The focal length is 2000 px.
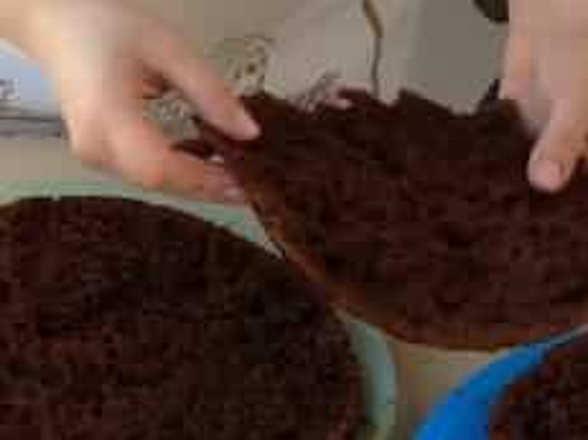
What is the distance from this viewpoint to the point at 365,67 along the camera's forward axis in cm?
131

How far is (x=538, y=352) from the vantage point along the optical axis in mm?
997

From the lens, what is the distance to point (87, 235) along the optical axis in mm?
1005

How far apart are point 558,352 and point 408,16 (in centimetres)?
41

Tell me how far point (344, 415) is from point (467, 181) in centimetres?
12

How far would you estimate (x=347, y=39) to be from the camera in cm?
128

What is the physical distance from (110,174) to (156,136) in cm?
13

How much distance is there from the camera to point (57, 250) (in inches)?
38.9

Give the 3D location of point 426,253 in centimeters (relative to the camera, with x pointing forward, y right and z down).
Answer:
(91, 6, 1)

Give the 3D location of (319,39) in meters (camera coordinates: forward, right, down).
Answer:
(1.27, 0.02, -0.11)

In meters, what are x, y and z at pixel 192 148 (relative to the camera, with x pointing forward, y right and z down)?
(0.93, -0.05, -0.03)

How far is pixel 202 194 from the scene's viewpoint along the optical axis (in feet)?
3.06

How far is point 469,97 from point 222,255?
88cm

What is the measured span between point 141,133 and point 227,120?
46 mm

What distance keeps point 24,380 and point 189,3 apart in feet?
1.10

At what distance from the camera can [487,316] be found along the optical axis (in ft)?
2.92

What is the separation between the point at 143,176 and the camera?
892 millimetres

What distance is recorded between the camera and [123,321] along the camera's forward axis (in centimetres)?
96
